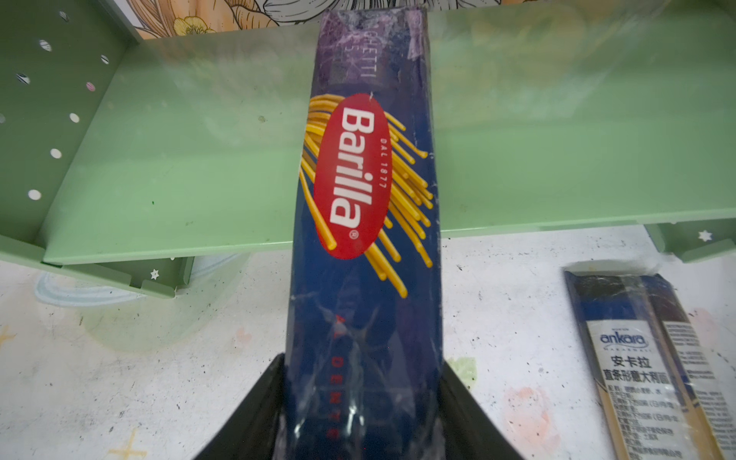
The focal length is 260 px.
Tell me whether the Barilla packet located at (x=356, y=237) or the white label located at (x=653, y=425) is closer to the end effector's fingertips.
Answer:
The Barilla packet
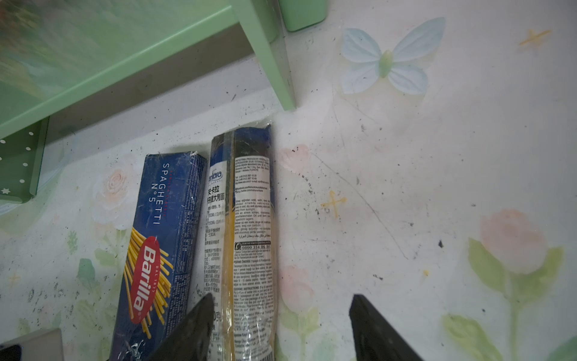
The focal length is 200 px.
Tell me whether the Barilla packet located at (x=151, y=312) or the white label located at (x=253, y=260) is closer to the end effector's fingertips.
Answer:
The white label
